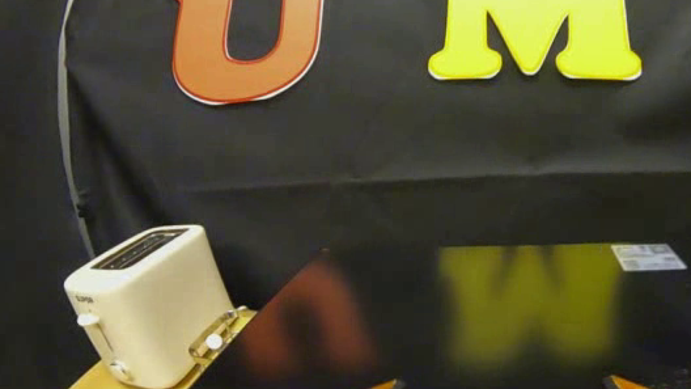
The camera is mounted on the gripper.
The spot at pixel (350, 1) appears at a camera distance of 0.58 m.
Measured from the camera, the spot at pixel (504, 108) is 0.53 m away.
Along the camera's viewing axis, the spot at pixel (530, 101) is 0.52 m out.
The camera is separated from the spot at pixel (377, 278) by 0.26 m.
The distance from the camera to the spot at pixel (190, 283) is 0.48 m.
The spot at pixel (592, 53) is at a depth of 0.49 m.
The z-distance from the camera to the spot at pixel (301, 211) is 0.62 m.
